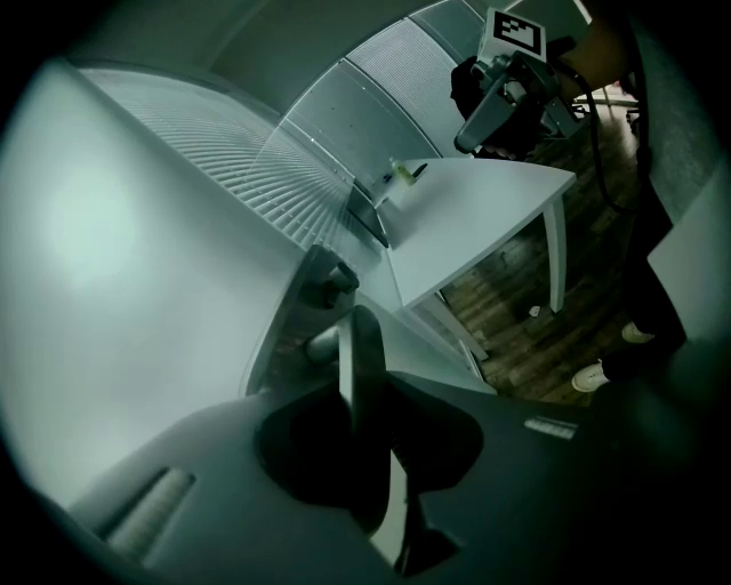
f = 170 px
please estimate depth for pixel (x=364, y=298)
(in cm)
Approx. 34.5 cm
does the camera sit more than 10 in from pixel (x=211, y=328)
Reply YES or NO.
NO
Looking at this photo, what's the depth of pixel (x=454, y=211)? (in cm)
Approx. 50.3 cm
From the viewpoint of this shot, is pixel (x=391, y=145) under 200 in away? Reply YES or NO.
YES
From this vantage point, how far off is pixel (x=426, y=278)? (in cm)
Approx. 44.2 cm
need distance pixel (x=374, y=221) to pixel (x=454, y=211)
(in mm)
Approx. 354 mm
